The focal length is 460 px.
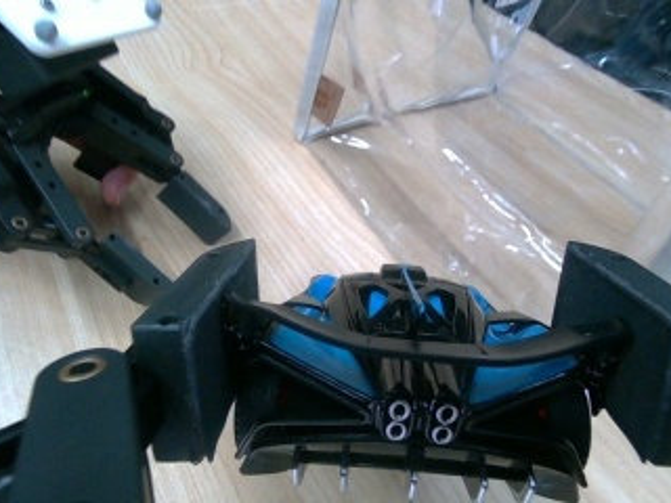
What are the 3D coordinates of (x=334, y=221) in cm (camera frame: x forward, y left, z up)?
(28.8, 0.0, 1.9)

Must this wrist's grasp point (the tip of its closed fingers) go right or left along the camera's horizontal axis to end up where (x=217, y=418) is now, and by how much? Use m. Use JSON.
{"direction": "left", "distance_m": 0.036}

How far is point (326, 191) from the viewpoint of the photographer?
306 mm

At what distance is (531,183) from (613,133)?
12.7cm

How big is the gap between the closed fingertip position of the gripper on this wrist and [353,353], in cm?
3.7

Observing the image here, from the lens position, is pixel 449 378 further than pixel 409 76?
No

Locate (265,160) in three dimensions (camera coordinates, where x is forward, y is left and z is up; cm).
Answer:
(32.2, 4.8, 6.4)

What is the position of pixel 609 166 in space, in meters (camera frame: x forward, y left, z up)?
(0.353, -0.220, 0.068)

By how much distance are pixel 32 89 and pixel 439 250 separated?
21.7cm

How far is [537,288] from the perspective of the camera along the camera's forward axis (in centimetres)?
26.4

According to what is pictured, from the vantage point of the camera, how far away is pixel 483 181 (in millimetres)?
326

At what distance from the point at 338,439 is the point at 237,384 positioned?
0.02 meters

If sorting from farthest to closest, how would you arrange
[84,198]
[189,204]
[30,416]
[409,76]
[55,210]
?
[409,76]
[84,198]
[189,204]
[55,210]
[30,416]

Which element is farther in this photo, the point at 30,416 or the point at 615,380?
the point at 615,380

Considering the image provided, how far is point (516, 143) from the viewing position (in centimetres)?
36.2

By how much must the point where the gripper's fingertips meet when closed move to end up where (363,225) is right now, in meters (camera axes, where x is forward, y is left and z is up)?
(0.176, -0.003, 0.023)

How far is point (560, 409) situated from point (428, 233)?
0.21 metres

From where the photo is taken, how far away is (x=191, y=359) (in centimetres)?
7.1

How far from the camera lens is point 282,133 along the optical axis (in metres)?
0.34

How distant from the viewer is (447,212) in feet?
0.99

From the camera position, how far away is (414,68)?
431mm

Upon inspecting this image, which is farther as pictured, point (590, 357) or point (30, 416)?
point (590, 357)

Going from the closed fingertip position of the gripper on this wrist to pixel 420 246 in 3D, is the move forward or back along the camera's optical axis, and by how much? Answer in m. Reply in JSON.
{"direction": "forward", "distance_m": 0.168}

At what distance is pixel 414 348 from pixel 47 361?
0.20 m

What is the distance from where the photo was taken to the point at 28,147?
0.655ft

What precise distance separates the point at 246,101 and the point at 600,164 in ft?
0.95

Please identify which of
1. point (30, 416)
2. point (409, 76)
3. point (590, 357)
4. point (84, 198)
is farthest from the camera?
point (409, 76)
